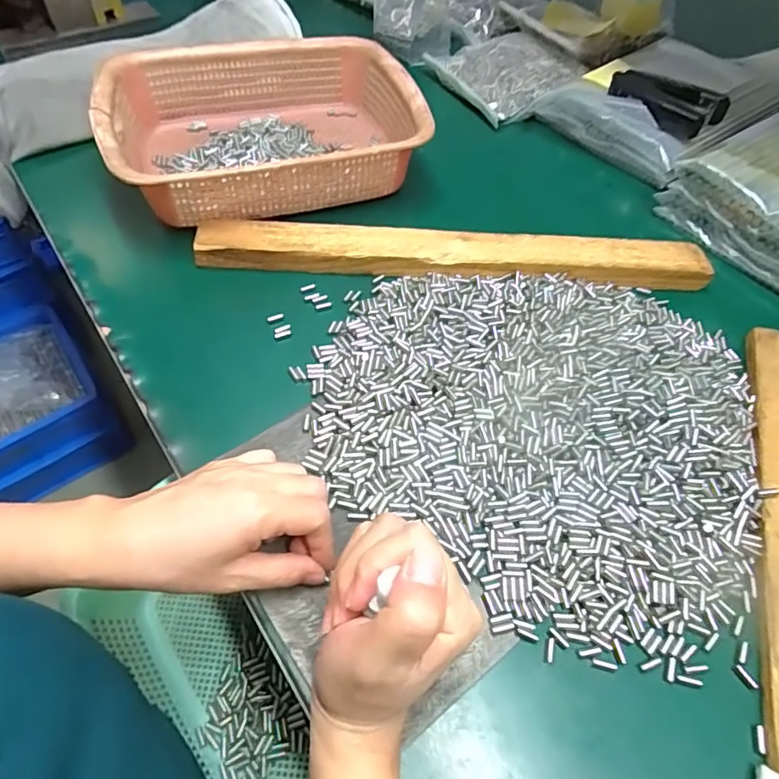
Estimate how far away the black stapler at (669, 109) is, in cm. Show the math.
Edges: (608, 88), (722, 120)
Actual span ≈ 12.5 cm
Apparent span = √((722 − 608)² + (120 − 88)²) = 118 px
Focal length ≈ 530 px
Depth = focal length × actual span ÷ apparent span = 530 × 12.5 ÷ 118 = 56.1 cm
